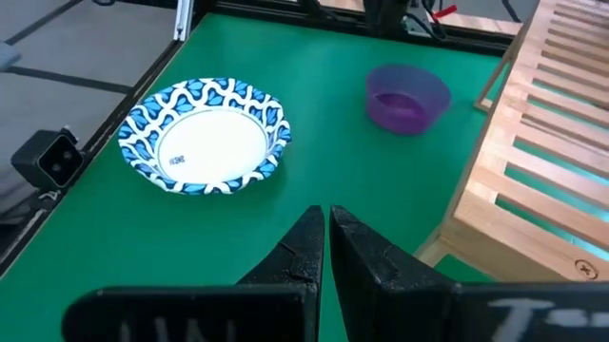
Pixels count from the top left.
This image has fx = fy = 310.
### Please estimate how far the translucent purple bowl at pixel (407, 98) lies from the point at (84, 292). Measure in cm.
46.0 centimetres

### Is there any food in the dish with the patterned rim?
No, the dish with the patterned rim is empty.

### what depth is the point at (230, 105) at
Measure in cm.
40.6 centimetres

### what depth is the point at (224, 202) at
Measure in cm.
33.5 centimetres

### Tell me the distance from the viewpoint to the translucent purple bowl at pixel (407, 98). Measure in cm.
47.3 centimetres

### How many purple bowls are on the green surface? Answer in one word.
One

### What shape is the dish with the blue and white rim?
Round, with a wide rim

